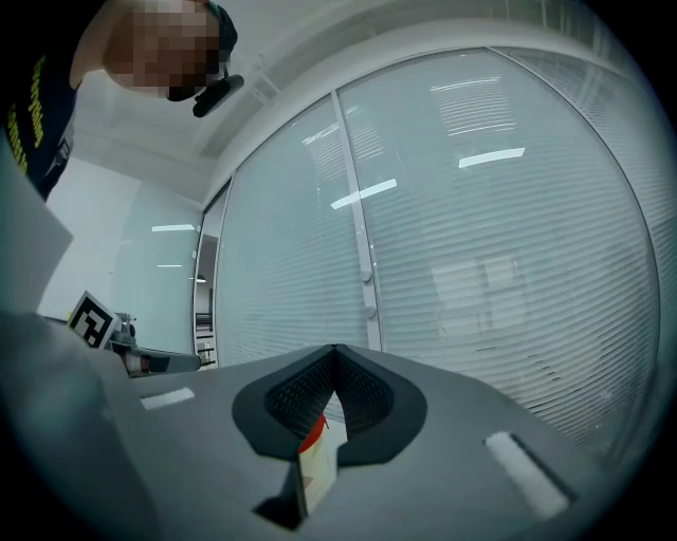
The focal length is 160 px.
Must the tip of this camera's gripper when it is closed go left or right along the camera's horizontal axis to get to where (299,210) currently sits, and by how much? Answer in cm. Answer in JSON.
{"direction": "left", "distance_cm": 15.1}

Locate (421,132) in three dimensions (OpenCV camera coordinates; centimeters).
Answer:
(29.1, -46.5, 41.5)

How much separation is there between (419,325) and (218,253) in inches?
51.25

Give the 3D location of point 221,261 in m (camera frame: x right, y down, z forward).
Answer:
(-0.812, -0.035, 0.973)

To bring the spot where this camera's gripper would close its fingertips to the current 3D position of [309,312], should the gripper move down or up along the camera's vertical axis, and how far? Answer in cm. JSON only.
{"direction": "down", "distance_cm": 10.5}

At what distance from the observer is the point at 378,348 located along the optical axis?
1.245 ft

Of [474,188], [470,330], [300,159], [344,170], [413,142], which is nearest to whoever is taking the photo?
[470,330]

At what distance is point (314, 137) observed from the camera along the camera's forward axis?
2.282 feet

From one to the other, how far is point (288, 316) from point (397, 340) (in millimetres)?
398

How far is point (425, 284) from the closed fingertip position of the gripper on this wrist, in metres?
0.34

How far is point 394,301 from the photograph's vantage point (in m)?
0.40

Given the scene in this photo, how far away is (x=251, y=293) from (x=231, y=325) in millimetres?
294

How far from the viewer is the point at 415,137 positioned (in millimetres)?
425

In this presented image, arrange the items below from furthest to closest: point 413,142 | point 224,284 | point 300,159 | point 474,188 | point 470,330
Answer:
point 224,284 > point 300,159 > point 413,142 > point 474,188 > point 470,330

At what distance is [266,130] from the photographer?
105.6 cm

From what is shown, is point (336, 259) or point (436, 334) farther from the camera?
point (336, 259)

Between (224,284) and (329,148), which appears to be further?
(224,284)

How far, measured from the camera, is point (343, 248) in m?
0.51

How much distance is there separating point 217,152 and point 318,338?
9.874 feet

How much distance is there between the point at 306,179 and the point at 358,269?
0.49 meters

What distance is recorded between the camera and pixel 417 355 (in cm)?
34.5

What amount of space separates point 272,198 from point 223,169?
1441mm

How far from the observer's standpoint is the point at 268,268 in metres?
0.68

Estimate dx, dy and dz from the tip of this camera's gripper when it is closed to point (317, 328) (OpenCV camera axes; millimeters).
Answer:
(-58, 152, 400)

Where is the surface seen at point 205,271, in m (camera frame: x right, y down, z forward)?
(-1.591, 0.055, 1.602)

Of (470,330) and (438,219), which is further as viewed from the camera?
(438,219)

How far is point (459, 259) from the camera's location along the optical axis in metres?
0.33
